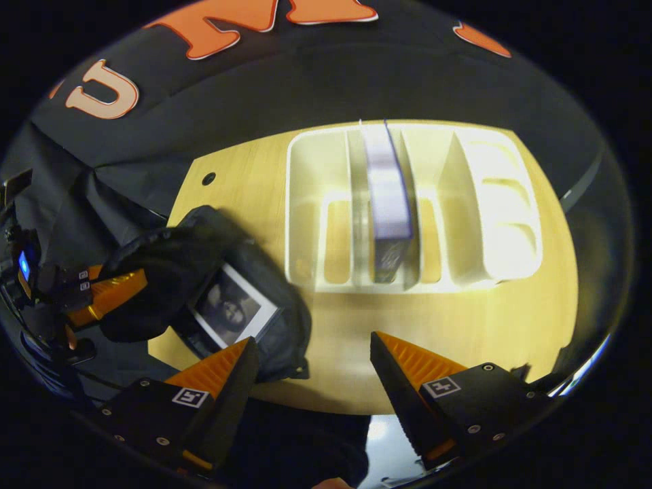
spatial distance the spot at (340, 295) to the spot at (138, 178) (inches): 36.8
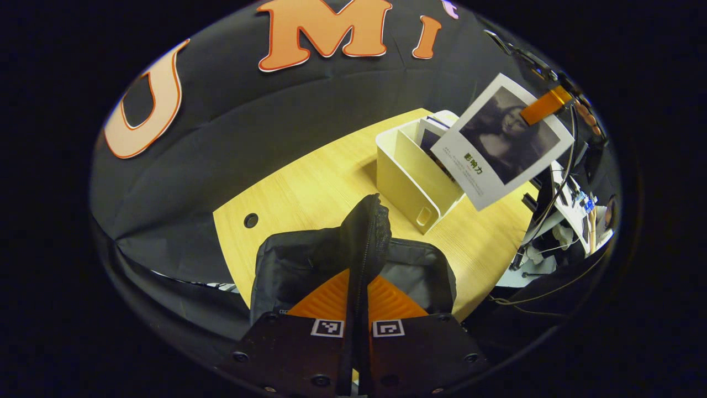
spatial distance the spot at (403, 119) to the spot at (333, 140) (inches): 14.2
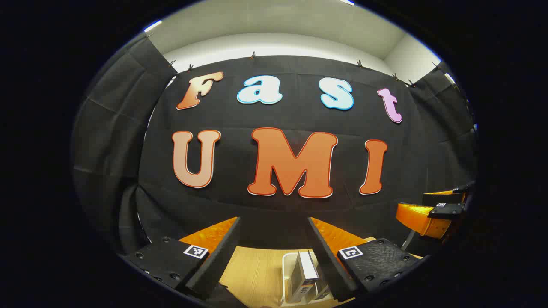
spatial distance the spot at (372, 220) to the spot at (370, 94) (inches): 32.5
